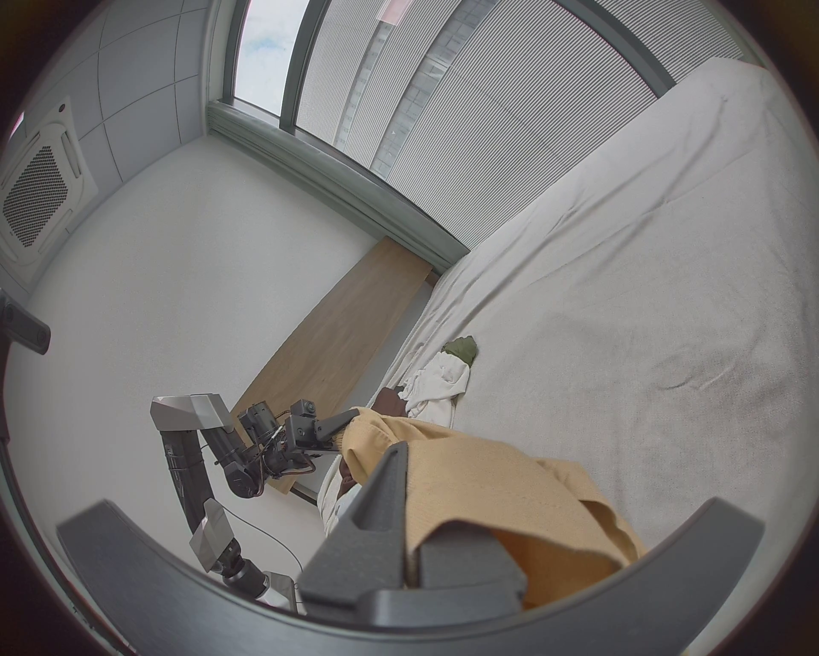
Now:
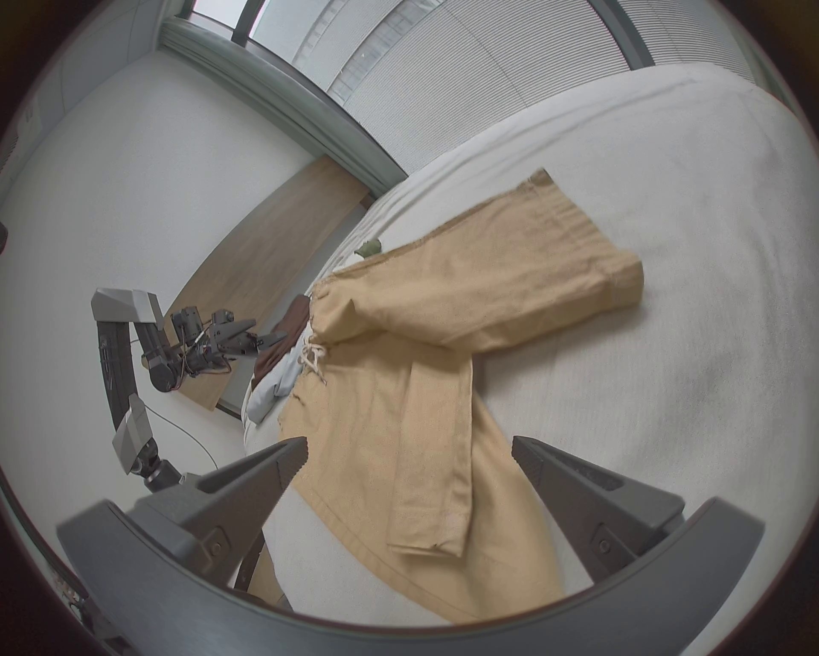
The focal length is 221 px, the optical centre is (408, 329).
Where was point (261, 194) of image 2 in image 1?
[331, 279]
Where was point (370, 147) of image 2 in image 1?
[430, 225]
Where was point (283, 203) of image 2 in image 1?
[354, 288]
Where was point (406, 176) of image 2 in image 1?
[468, 250]
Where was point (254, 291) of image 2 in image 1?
[332, 376]
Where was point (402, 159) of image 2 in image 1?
[461, 233]
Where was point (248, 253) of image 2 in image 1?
[324, 339]
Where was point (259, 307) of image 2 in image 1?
[338, 393]
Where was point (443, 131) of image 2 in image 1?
[498, 201]
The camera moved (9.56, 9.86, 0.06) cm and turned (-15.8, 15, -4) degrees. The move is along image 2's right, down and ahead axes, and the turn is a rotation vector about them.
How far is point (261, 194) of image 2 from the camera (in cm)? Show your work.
Same point in image 1: (331, 279)
Lens distortion: too large to triangulate
Depth by eye ≈ 94.3 cm
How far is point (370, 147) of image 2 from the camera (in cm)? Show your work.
Same point in image 1: (430, 225)
Lens distortion: too large to triangulate
Depth by eye ≈ 102.6 cm
